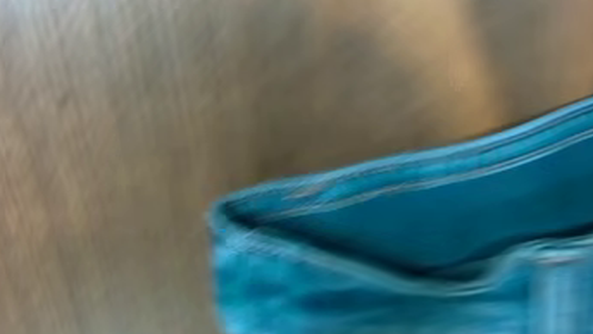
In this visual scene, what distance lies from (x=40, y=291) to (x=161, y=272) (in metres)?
0.041

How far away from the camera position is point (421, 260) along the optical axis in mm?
165

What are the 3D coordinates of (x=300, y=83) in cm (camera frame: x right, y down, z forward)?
(0.2, -2.3, 15.7)

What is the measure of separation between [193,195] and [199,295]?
3.5cm

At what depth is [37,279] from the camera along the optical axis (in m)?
0.183

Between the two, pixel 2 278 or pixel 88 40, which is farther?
pixel 2 278

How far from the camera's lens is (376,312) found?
0.170 metres

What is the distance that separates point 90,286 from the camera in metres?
0.183

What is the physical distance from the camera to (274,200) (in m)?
0.167

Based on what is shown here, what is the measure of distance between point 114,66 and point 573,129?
12.8 centimetres

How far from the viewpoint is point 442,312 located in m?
0.167

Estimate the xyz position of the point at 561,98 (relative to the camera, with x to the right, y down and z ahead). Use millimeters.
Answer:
(74, -19, 153)

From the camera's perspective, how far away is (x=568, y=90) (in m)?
0.152

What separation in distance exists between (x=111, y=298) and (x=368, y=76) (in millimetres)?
109

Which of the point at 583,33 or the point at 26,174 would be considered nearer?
the point at 583,33

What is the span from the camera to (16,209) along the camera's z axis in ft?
0.575

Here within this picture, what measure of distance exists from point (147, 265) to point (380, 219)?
0.246ft

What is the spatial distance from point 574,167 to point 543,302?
4.2 centimetres

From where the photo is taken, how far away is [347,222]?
0.165 m

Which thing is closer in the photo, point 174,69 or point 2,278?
point 174,69

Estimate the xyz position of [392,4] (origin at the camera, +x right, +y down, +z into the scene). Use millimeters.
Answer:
(25, -42, 148)
